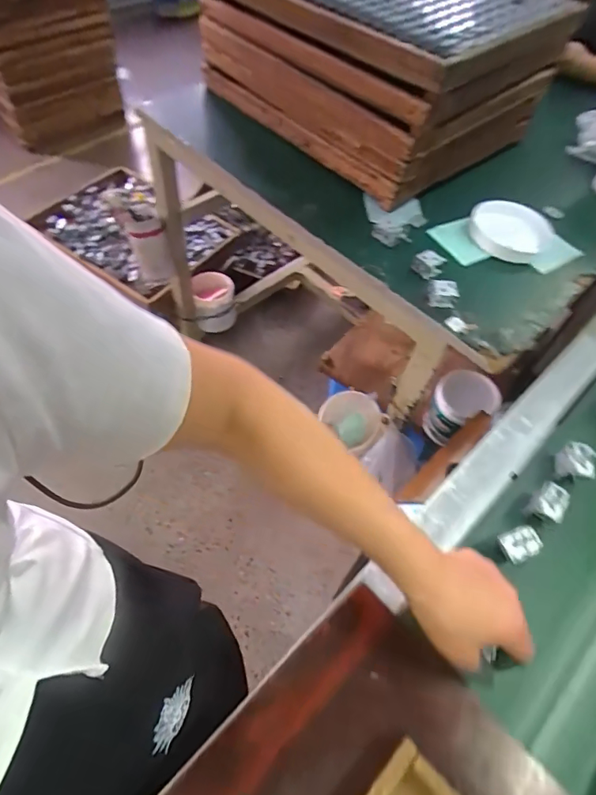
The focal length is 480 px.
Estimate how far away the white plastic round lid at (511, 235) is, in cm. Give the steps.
Endpoints: (468, 231), (554, 231)
Actual span ≈ 13.3 cm
Span in pixels = 554 - 468 = 86 px
Depth = focal length * actual span / span in pixels = 480 * 13.3 / 86 = 74.2 cm
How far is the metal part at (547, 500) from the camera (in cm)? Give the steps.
Endpoints: (557, 483), (540, 520)
Actual span ≈ 4.3 cm
Span in pixels = sqrt((557 - 540)^2 + (520 - 483)^2) = 41 px
Depth = focal length * actual span / span in pixels = 480 * 4.3 / 41 = 50.3 cm
